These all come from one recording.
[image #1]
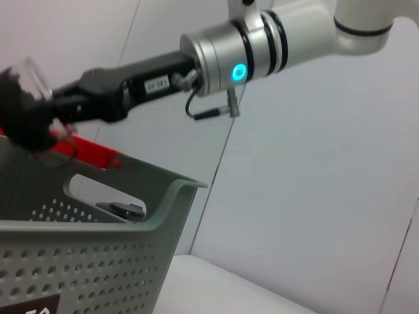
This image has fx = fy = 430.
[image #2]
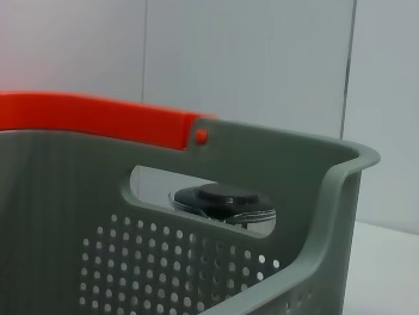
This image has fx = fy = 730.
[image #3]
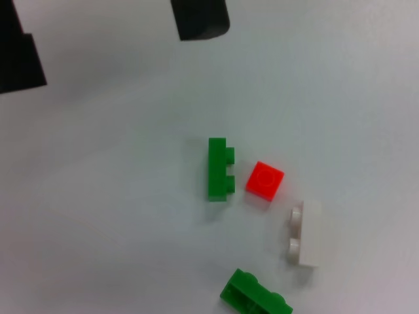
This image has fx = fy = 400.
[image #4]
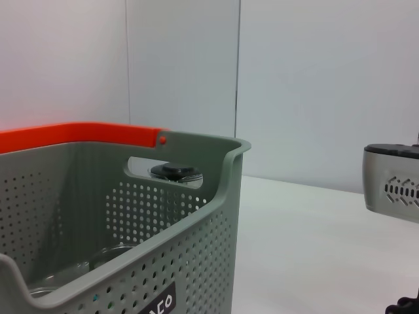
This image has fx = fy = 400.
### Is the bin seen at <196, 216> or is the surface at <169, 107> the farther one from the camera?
surface at <169, 107>

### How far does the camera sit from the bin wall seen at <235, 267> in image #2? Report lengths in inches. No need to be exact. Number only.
17

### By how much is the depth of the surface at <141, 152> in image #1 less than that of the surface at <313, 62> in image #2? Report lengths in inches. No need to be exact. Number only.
6

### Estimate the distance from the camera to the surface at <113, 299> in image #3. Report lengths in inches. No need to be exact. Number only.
8

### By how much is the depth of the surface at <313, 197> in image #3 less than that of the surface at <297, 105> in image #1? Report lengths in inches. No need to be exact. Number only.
26

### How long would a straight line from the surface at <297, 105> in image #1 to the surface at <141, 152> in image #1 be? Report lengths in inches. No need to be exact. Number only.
14

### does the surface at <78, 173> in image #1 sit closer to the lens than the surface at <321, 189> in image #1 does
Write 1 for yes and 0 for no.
1

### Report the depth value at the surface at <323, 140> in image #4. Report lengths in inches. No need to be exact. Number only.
34

